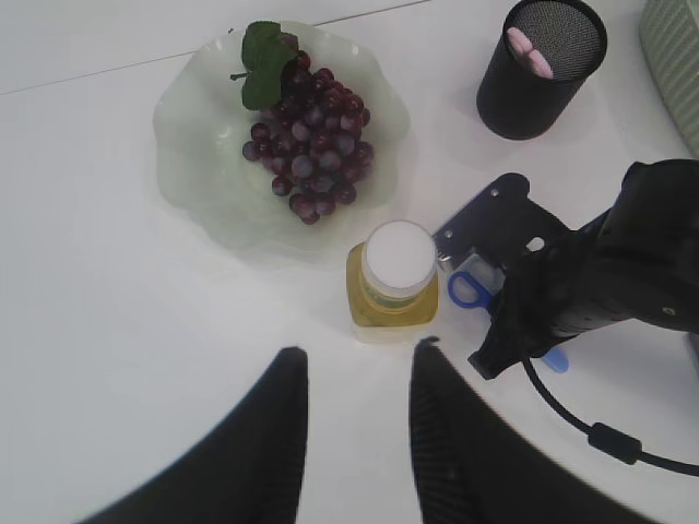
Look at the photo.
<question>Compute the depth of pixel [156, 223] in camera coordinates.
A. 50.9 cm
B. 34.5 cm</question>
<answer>A</answer>
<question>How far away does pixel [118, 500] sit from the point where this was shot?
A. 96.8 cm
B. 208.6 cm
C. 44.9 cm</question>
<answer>C</answer>
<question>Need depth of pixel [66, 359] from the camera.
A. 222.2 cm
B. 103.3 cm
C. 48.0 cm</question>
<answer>C</answer>
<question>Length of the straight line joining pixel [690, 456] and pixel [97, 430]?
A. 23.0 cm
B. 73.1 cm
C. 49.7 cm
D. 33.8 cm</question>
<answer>C</answer>
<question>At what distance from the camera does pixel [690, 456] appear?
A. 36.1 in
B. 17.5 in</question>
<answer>B</answer>
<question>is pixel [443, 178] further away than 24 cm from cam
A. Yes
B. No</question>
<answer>A</answer>
